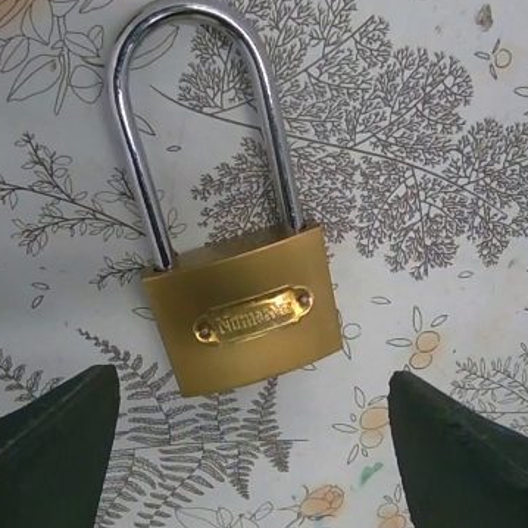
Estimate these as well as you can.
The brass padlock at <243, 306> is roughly five centimetres across.
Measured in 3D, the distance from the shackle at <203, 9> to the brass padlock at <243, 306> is eight centimetres.
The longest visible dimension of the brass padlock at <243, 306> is eleven centimetres.
